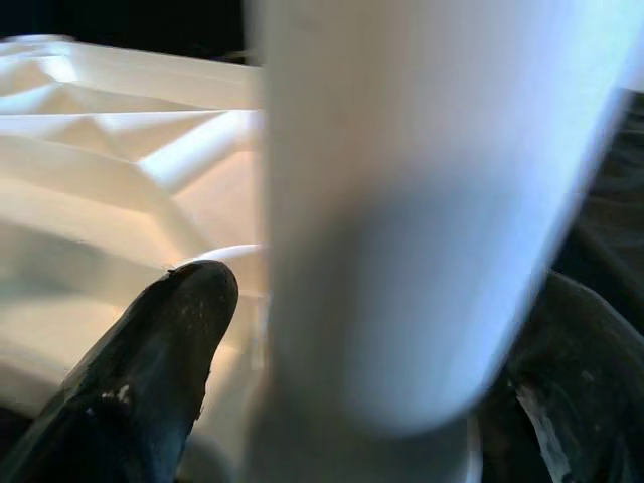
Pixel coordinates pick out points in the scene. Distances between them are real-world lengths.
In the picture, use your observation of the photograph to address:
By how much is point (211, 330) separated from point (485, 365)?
5.2cm

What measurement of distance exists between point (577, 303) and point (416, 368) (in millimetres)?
29

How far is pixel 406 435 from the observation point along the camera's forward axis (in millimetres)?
71

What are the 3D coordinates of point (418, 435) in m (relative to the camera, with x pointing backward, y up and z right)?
(-0.072, -0.035, 0.017)

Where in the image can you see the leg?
(403,201)

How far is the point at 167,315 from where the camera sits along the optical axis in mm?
70

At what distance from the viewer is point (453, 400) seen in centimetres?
6.9

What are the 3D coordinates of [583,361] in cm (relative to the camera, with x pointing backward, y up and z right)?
(-6.6, -2.0, 4.3)

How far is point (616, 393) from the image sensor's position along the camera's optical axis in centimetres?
5.9

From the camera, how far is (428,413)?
0.069 meters

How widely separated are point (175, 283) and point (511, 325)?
0.061m

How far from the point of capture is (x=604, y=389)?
0.061 metres

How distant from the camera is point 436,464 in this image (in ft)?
0.256

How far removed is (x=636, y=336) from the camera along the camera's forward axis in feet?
0.201

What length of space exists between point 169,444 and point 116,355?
19 millimetres

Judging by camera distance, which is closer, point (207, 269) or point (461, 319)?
point (461, 319)

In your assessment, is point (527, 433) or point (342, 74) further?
point (527, 433)

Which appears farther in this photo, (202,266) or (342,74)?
(202,266)
